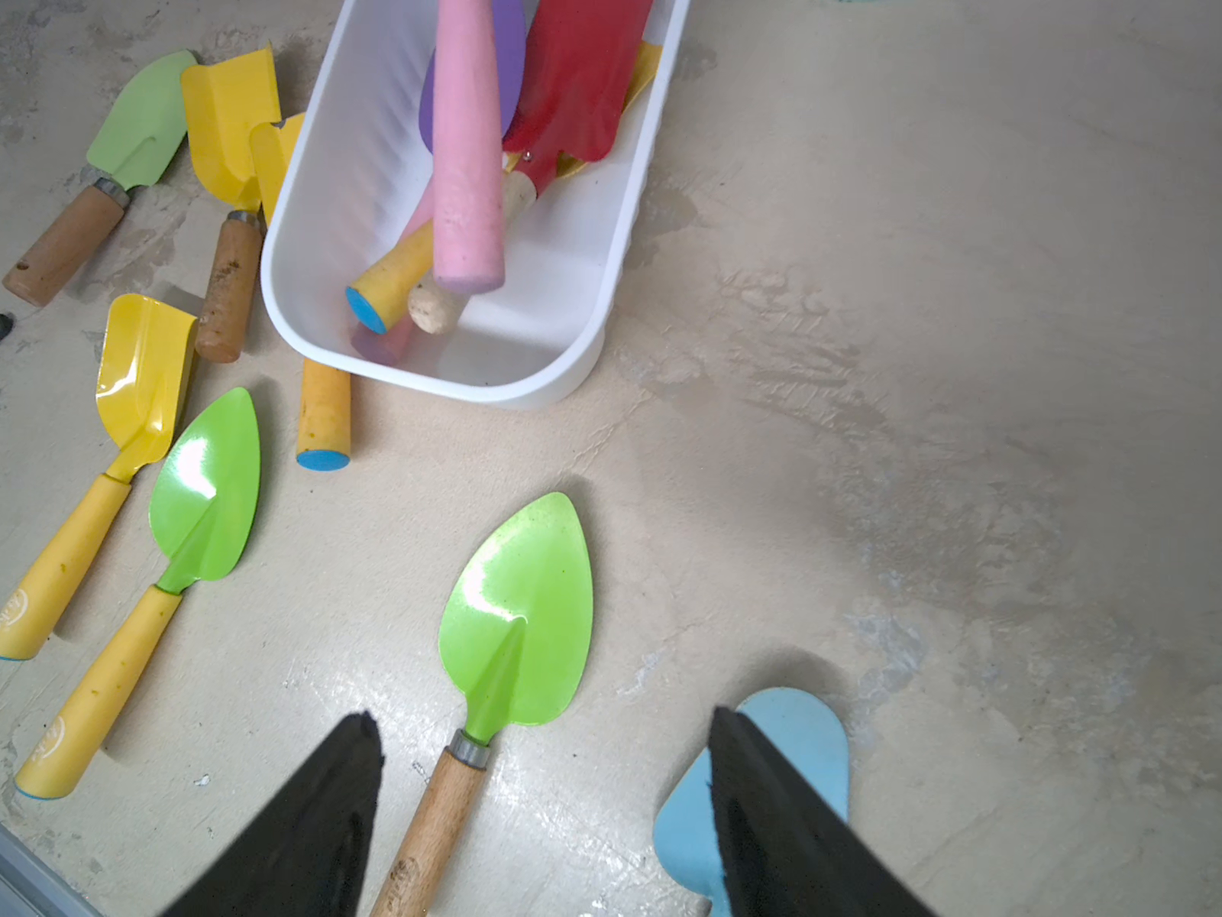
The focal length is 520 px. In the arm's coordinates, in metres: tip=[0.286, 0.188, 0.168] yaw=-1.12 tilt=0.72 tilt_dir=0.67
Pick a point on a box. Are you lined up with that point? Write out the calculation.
Box: pixel (452, 388)
Spot straight below the gripper: (605, 649)
Gap right in the image ≈ -0.055 m
Gap up in the image ≈ 0.100 m
Image right, in the arm's axes = (cos(yaw), sin(yaw)) = (cos(-1.12), sin(-1.12)) = (0.436, -0.900)
Image up, in the arm's axes = (-sin(yaw), cos(yaw)) = (0.900, 0.436)
Move = gap right * image right + gap up * image up = -0.055 * (0.436, -0.900) + 0.100 * (0.900, 0.436) = (0.066, 0.093) m
Target = tip + move = (0.286, 0.188) + (0.066, 0.093) = (0.352, 0.281) m
Distance to move = sqrt(0.066^2 + 0.093^2) = 0.114 m
Lined up (within 0.02 m)? 0.114 >= 0.02, so no
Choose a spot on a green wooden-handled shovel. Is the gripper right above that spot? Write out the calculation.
Green wooden-handled shovel: pixel (518, 605)
Spot straight below the gripper: (605, 649)
Gap right in the image ≈ -0.041 m
Gap up in the image ≈ 0.018 m
Image right, in the arm's axes = (cos(yaw), sin(yaw)) = (cos(-1.12), sin(-1.12)) = (0.436, -0.900)
Image up, in the arm's axes = (-sin(yaw), cos(yaw)) = (0.900, 0.436)
Move = gap right * image right + gap up * image up = -0.041 * (0.436, -0.900) + 0.018 * (0.900, 0.436) = (-0.002, 0.045) m
Target = tip + move = (0.286, 0.188) + (-0.002, 0.045) = (0.284, 0.233) m
Distance to move = sqrt((-0.002)^2 + 0.045^2) = 0.045 m
Lined up (within 0.02 m)? 0.045 >= 0.02, so no
